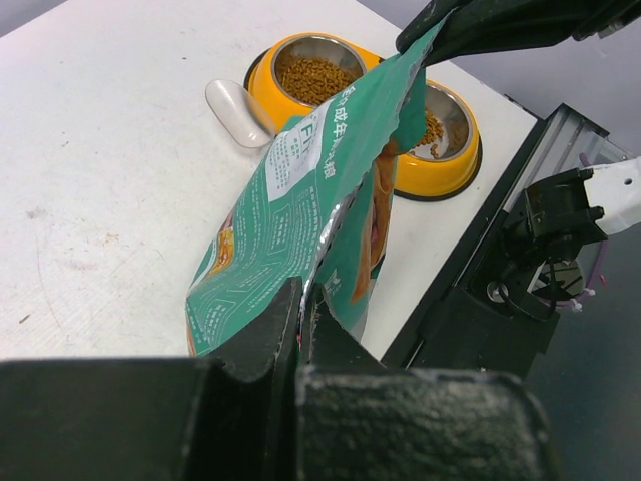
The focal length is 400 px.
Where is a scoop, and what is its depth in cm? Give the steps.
Location: (236, 109)
Opposite edges: (223, 126), (255, 100)
Size in the image = √((255 − 223)² + (126 − 100)²) = 41 px
Real size ≈ 6.1 cm
Depth = focal length × real size ÷ size in the image = 400 × 6.1 ÷ 41 = 59.5 cm
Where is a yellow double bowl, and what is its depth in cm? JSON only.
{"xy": [426, 177], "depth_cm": 54.3}
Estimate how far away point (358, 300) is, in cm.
24.4
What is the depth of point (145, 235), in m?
0.49
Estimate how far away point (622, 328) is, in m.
0.54
